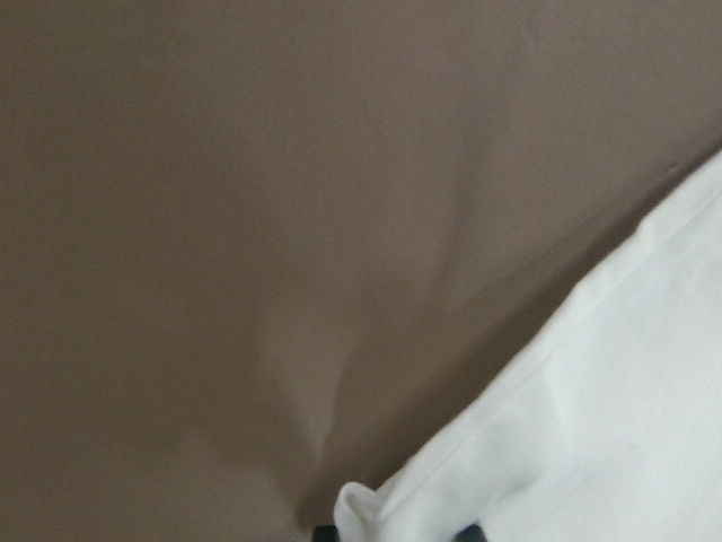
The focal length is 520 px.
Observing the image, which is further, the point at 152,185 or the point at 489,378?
the point at 489,378

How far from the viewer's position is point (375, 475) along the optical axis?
0.534ft

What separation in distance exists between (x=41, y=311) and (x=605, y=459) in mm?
174

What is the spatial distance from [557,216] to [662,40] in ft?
0.198

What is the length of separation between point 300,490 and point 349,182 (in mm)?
93

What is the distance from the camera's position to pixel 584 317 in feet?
0.528

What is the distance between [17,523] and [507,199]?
16.8 centimetres

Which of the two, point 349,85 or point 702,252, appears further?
point 702,252

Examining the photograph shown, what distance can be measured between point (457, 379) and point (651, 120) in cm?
9.9

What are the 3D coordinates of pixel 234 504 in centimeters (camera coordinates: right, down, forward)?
(-3.8, 6.8, 15.6)

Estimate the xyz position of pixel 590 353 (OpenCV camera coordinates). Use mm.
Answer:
(71, 25, 164)

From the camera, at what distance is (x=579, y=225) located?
0.529ft

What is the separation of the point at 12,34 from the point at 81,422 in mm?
102

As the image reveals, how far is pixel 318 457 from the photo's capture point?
0.158m

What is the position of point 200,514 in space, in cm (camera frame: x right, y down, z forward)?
(-4.8, 7.1, 15.4)

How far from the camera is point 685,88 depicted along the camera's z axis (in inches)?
6.25

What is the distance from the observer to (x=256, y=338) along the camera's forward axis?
0.149 m

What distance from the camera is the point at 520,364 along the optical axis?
154mm

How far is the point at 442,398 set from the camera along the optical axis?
0.162 metres

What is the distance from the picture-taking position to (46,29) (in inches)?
5.08
